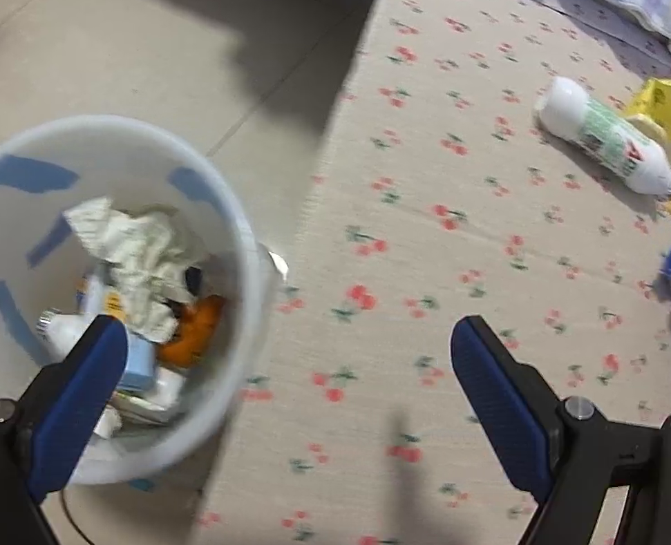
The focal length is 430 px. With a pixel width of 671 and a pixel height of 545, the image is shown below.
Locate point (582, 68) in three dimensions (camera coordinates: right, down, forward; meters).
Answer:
(0.207, -0.153, 0.274)

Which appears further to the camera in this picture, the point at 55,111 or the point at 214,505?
the point at 55,111

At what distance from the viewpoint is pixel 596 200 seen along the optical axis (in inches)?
9.07

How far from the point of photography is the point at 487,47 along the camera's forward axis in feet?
0.835

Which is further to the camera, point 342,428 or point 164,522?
point 164,522

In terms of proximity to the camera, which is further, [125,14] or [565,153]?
[125,14]

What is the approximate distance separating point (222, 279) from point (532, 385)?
9.63 inches

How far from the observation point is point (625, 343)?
20.4cm

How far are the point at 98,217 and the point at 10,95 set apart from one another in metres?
0.533

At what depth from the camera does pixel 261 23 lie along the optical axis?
24.62 inches

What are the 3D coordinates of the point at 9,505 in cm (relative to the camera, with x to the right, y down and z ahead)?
(-4.8, 3.9, 4.4)

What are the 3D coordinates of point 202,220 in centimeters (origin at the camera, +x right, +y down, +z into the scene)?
(-7.8, -2.9, 23.8)

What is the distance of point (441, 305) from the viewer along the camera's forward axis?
19.0 cm

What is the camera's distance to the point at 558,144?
0.238 m

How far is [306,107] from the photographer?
586 millimetres

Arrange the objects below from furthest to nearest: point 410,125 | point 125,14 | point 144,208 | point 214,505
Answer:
1. point 125,14
2. point 144,208
3. point 410,125
4. point 214,505

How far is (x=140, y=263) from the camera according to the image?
23.5cm

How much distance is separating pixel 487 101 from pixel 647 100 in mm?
138

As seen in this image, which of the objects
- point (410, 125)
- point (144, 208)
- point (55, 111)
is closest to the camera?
point (410, 125)

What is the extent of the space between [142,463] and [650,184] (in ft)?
1.047

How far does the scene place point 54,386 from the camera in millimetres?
73

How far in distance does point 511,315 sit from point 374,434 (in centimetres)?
8.7

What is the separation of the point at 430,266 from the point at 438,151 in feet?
0.215
